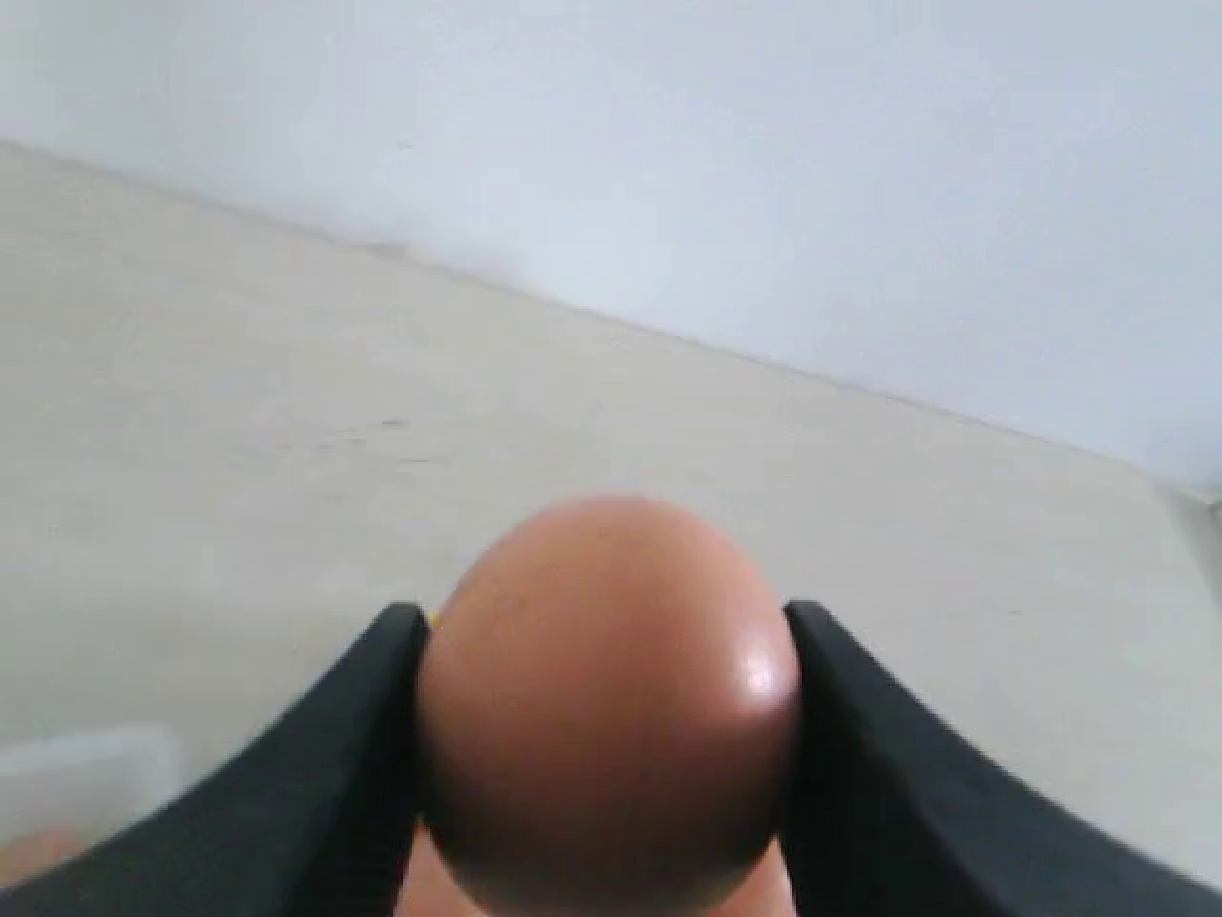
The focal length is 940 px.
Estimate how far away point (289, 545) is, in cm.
37.7
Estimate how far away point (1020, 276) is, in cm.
55.7
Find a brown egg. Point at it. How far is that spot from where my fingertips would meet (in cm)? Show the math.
Where the fingertips would meet: at (604, 669), depth ≈ 12.0 cm
Brown egg: at (608, 715), depth ≈ 8.8 cm
Ahead = object depth - fingertip depth = 8.8 - 12.0 = -3.2 cm
Right of the fingertips ≈ 0.1 cm
Down from the fingertips ≈ -0.4 cm
Distance = √(ahead² + right² + down²) = √((-3.2)² + 0.1² + (-0.4)²) = 3.2 cm
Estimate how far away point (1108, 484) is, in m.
0.714
